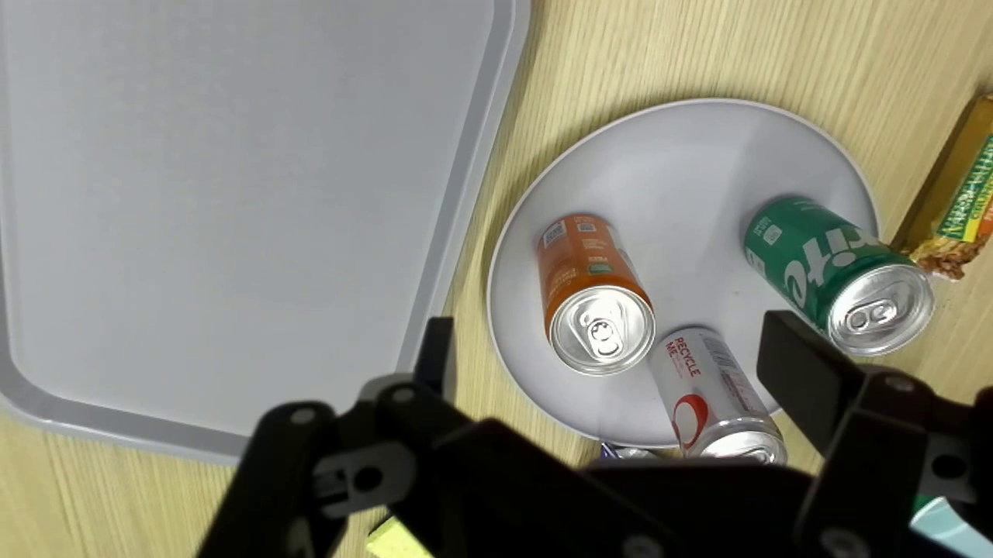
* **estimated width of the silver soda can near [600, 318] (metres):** 0.051
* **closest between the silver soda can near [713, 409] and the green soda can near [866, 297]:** green soda can
